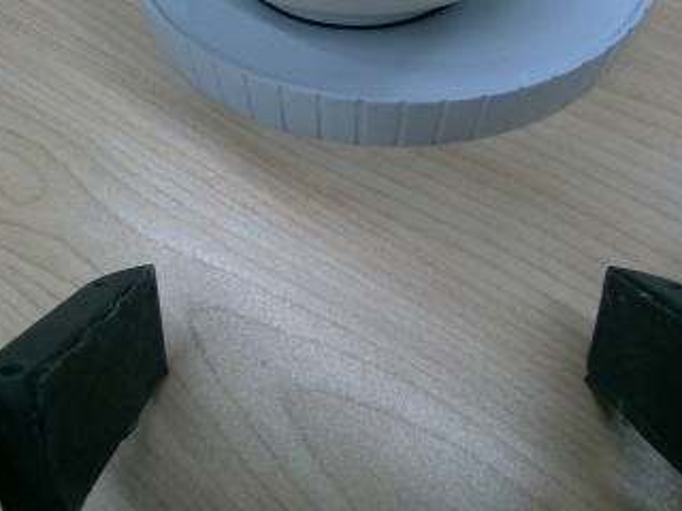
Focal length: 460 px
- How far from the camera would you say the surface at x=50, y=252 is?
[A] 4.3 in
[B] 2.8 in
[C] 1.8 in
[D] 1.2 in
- A
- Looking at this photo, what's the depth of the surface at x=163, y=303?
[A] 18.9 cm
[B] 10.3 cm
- B
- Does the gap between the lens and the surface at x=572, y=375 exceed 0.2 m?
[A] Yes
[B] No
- B
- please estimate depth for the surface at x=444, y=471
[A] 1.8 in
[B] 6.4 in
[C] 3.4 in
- C
